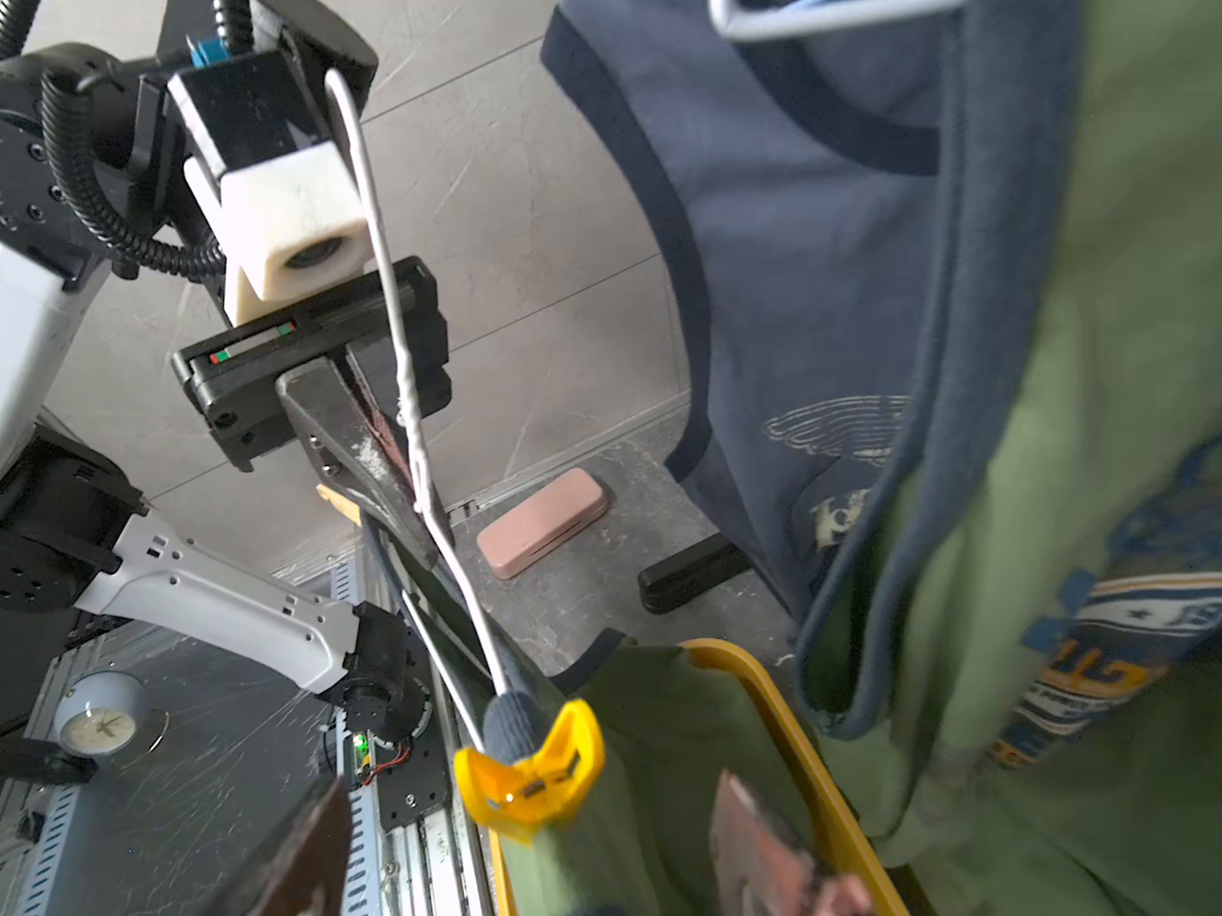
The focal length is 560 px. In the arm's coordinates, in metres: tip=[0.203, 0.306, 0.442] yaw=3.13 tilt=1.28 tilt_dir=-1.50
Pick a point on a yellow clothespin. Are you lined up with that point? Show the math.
Yellow clothespin: at (514, 797)
Where the gripper would land, going straight down: (581, 854)
Gap right in the image ≈ -0.011 m
Gap up in the image ≈ 0.008 m
Image right, in the arm's axes = (cos(yaw), sin(yaw)) = (cos(3.13), sin(3.13)) = (-1.000, 0.012)
Image up, in the arm's axes = (-sin(yaw), cos(yaw)) = (-0.012, -1.000)
Move = gap right * image right + gap up * image up = -0.011 * (-1.000, 0.012) + 0.008 * (-0.012, -1.000) = (0.011, -0.008) m
Goal = tip + move = (0.203, 0.306) + (0.011, -0.008) = (0.214, 0.298) m
Length of the move = sqrt(0.011^2 + (-0.008)^2) = 0.014 m
Lined up (within 0.02 m)? 0.014 < 0.02, so yes
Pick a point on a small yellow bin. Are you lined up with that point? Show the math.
Small yellow bin: at (838, 836)
Where the gripper would land, going straight down: (581, 854)
Gap right in the image ≈ 0.111 m
Gap up in the image ≈ 0.087 m
Image right, in the arm's axes = (cos(yaw), sin(yaw)) = (cos(3.13), sin(3.13)) = (-1.000, 0.012)
Image up, in the arm's axes = (-sin(yaw), cos(yaw)) = (-0.012, -1.000)
Move = gap right * image right + gap up * image up = 0.111 * (-1.000, 0.012) + 0.087 * (-0.012, -1.000) = (-0.112, -0.086) m
Goal = tip + move = (0.203, 0.306) + (-0.112, -0.086) = (0.091, 0.220) m
Length of the move = sqrt((-0.112)^2 + (-0.086)^2) = 0.141 m
Lined up (within 0.02 m)? 0.141 >= 0.02, so no
